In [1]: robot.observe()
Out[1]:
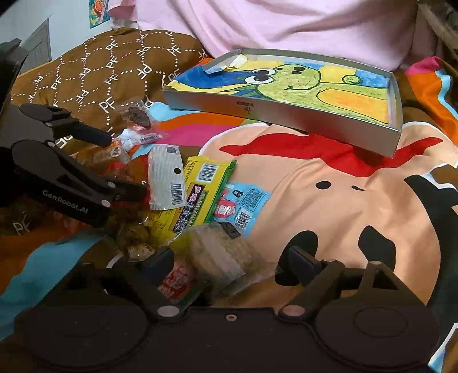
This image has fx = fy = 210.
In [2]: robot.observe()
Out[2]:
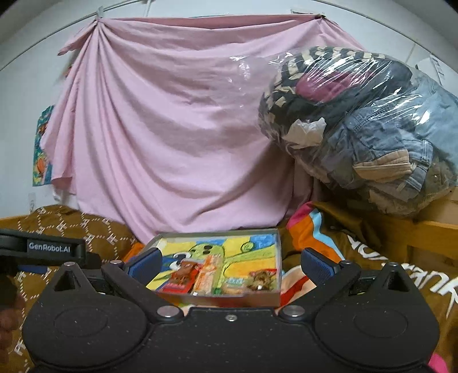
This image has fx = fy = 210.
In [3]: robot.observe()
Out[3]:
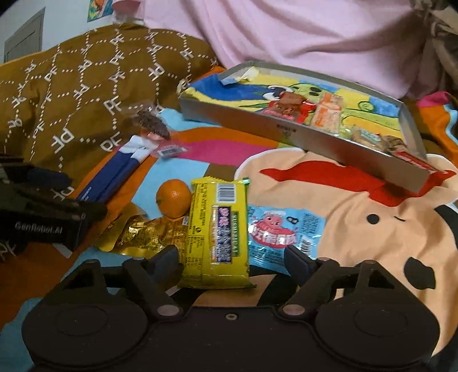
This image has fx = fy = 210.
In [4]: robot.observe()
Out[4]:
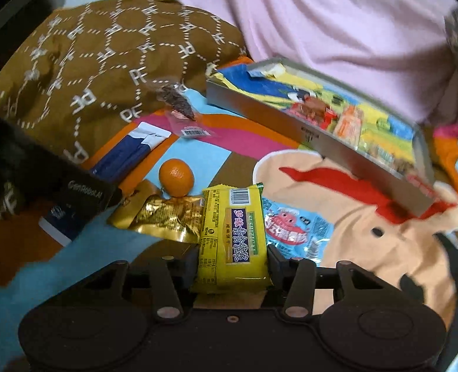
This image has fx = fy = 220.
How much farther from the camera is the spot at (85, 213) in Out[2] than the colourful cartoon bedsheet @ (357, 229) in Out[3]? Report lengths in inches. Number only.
15

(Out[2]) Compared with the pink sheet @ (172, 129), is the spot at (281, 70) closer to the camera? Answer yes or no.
Yes

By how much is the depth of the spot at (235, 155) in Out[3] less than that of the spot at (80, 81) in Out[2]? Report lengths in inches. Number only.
15

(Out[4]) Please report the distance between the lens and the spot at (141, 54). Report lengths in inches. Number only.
11

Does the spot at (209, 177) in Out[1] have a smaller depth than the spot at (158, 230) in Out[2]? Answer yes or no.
Yes

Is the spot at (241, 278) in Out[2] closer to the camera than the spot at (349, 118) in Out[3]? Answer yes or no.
No

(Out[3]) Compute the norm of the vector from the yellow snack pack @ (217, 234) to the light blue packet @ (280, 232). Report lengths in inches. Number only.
2

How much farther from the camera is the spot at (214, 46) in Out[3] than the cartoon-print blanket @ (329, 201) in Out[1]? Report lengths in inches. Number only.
9

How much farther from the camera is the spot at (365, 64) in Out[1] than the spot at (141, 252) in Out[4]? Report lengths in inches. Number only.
7

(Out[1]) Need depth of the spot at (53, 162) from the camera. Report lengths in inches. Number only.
4

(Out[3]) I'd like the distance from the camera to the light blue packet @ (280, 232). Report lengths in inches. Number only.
7

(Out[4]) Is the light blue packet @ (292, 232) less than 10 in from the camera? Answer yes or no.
Yes

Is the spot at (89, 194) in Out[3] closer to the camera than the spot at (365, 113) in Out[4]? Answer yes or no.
Yes

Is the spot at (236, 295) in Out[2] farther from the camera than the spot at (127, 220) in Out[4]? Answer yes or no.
Yes

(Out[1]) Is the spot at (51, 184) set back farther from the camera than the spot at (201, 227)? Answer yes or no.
No

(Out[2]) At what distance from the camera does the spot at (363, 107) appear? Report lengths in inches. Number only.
13

